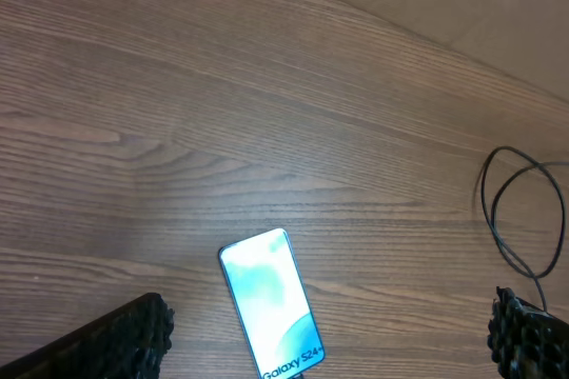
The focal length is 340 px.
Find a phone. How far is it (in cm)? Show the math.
Location: (259, 263)
Edges: (239, 318), (306, 295)
Size in pixels = √((306 - 239)² + (318 - 295)²) = 71 px
True size ≈ 7.5 cm
Distance = focal length × true size / size in pixels = 340 × 7.5 / 71 = 35.9 cm
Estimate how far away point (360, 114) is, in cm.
46.0
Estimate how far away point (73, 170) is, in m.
0.324
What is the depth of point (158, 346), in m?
0.092
